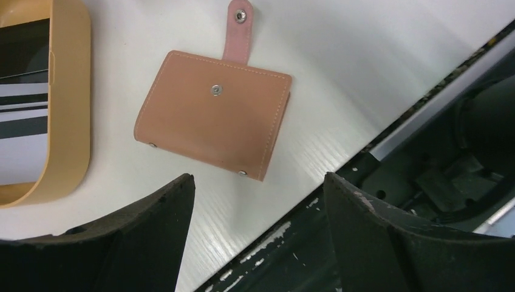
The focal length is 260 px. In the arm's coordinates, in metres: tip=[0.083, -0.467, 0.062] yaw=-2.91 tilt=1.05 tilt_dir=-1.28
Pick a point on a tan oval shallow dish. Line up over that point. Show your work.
Tan oval shallow dish: pixel (67, 162)
Going straight down, the gripper lands at: (266, 182)
Gap right in the picture ≈ -0.145 m
Gap up in the picture ≈ 0.015 m
Picture right, in the arm's axes = (cos(yaw), sin(yaw)) = (cos(-2.91), sin(-2.91)) = (-0.973, -0.230)
Picture up, in the arm's axes = (-sin(yaw), cos(yaw)) = (0.230, -0.973)
Move = gap right · picture right + gap up · picture up = -0.145 · (-0.973, -0.230) + 0.015 · (0.230, -0.973) = (0.145, 0.019) m
Target = tip + move = (0.083, -0.467) + (0.145, 0.019) = (0.228, -0.448) m
Length of the move = √(0.145² + 0.019²) = 0.146 m
Lined up before moving (within 0.02 m)? 0.146 ≥ 0.02, so no
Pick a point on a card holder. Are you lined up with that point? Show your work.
Card holder: pixel (209, 117)
Going straight down, the gripper lands at: (266, 182)
Gap right in the picture ≈ -0.039 m
Gap up in the picture ≈ 0.047 m
Picture right, in the arm's axes = (cos(yaw), sin(yaw)) = (cos(-2.91), sin(-2.91)) = (-0.973, -0.230)
Picture up, in the arm's axes = (-sin(yaw), cos(yaw)) = (0.230, -0.973)
Move = gap right · picture right + gap up · picture up = -0.039 · (-0.973, -0.230) + 0.047 · (0.230, -0.973) = (0.049, -0.037) m
Target = tip + move = (0.083, -0.467) + (0.049, -0.037) = (0.132, -0.504) m
Length of the move = √(0.049² + (-0.037)²) = 0.061 m
Lined up (within 0.02 m)? 0.061 ≥ 0.02, so no
